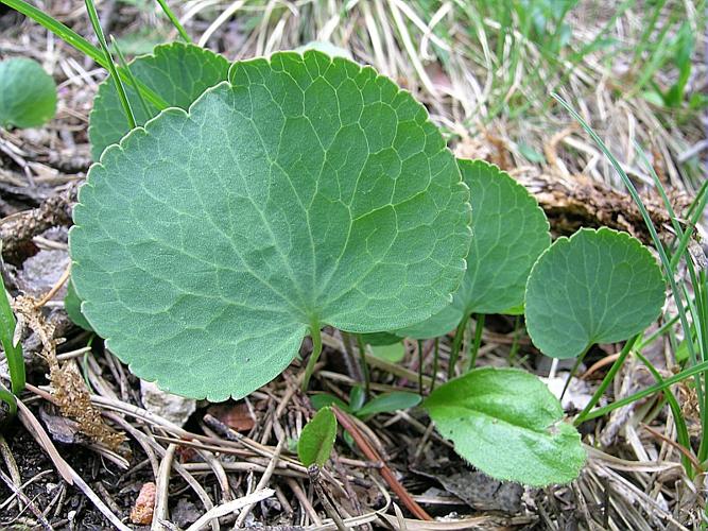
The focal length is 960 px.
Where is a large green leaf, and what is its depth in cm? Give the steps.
Location: (268, 223)
Edge pixels: (83, 296), (449, 153)
Size in pixels = sqrt((449 - 83)^2 + (296 - 153)^2) = 393 px
Actual size: about 5.7 cm
Depth = focal length * actual size / size in pixels = 960 * 5.7 / 393 = 13.9 cm
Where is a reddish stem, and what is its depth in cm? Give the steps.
Location: (383, 465)
Edge pixels: (332, 406), (429, 520)
Size in pixels = sqrt((429 - 332)^2 + (520 - 406)^2) = 150 px
Actual size: about 2.5 cm
Depth = focal length * actual size / size in pixels = 960 * 2.5 / 150 = 16.0 cm
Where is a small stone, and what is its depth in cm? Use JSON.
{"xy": [167, 404], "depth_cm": 16.1}
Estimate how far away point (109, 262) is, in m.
0.136
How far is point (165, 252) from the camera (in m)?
0.137
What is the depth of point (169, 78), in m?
0.169
